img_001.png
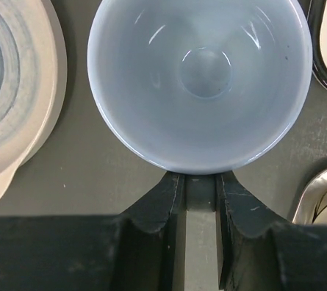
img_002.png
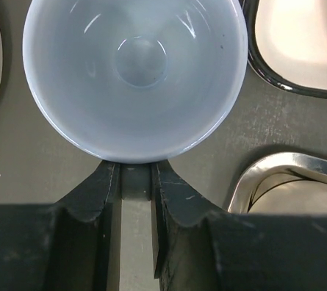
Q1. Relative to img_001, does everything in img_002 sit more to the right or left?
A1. left

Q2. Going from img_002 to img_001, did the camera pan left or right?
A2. left

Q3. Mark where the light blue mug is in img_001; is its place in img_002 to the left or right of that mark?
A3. left

